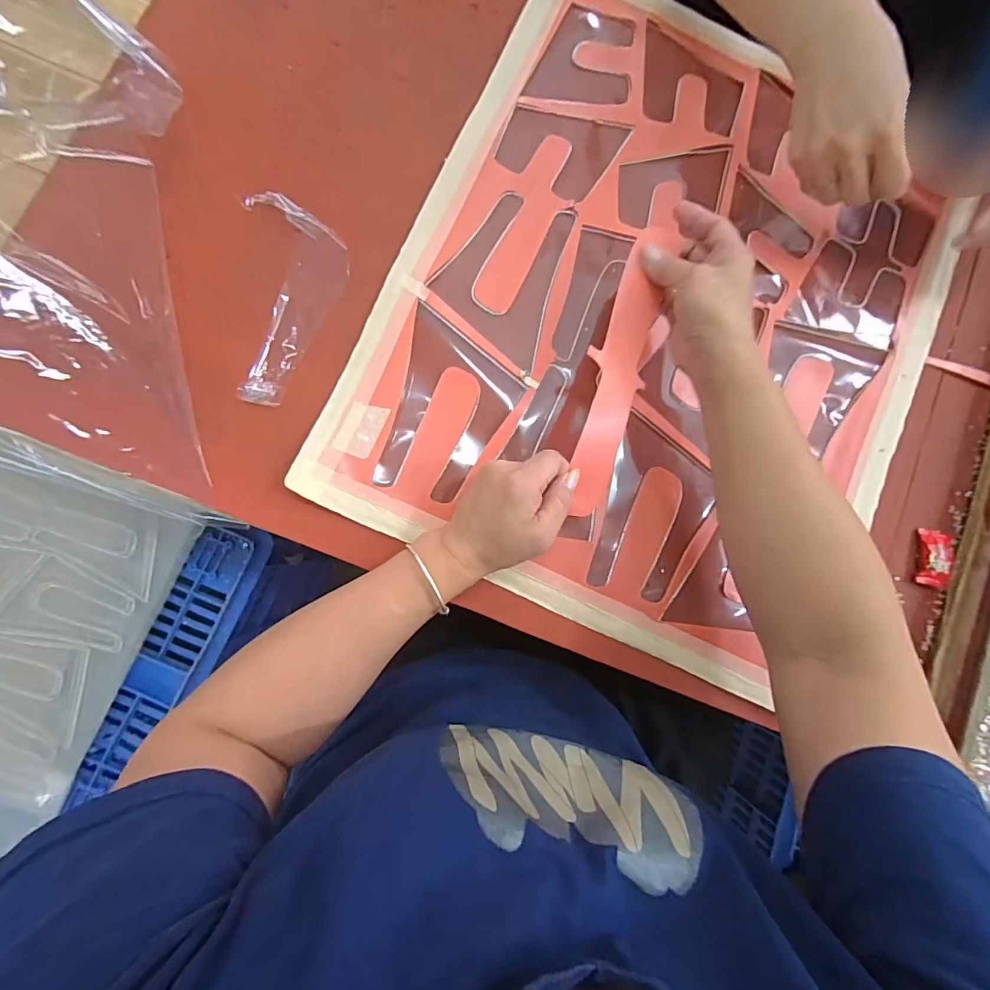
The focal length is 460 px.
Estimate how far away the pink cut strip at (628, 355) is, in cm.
35.8
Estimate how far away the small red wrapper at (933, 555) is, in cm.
40.7
